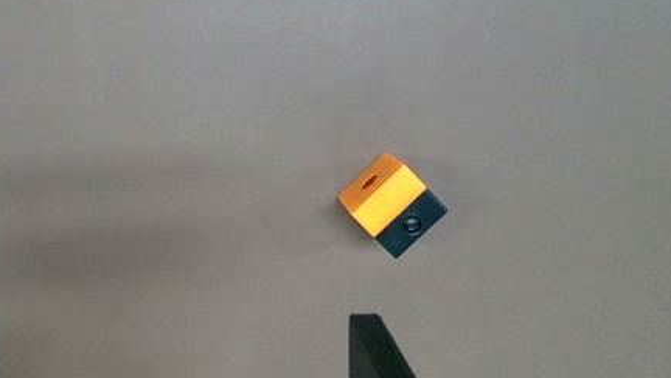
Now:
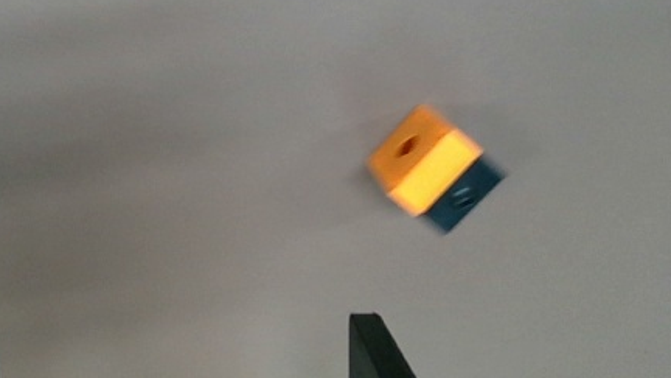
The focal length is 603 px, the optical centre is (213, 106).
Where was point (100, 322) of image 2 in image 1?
[89, 321]
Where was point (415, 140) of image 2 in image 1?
[376, 177]
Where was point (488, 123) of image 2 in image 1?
[440, 173]
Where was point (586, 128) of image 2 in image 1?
[524, 189]
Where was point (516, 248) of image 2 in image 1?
[464, 293]
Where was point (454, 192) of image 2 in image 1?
[405, 219]
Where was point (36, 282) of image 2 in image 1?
[40, 275]
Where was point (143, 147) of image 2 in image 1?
[150, 162]
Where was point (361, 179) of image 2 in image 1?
[331, 213]
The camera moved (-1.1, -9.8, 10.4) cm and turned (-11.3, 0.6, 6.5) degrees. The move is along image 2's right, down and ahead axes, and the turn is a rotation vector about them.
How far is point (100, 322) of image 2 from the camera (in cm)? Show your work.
Match in image 1: (89, 321)
Lens distortion: small
Without the rotation = (89, 321) rotated by (11.3, -0.6, -6.5) degrees = (106, 207)
Disparity in y = 207 − 322 = -115 px
Pixels from centre = 207 − 106 = 101 px
Depth = (focal length × move down − pixels from centre × move ahead) / disparity = (603 × (-9.8) − 101 × 10.4) / (-115) = (-5909.4 − 1050.4) / (-115) = -6959.8 / (-115) = 60.5 cm
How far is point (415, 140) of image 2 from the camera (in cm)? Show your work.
Match in image 1: (376, 177)
Lens distortion: small
Without the rotation = (376, 177) rotated by (11.3, -0.6, -6.5) degrees = (369, 39)
Disparity in y = 39 − 140 = -101 px
Pixels from centre = 39 − 106 = -67 px
Depth = (focal length × move down − pixels from centre × move ahead) / disparity = (603 × (-9.8) − (-67) × 10.4) / (-101) = (-5909.4 − (-696.8)) / (-101) = -5212.6 / (-101) = 51.6 cm
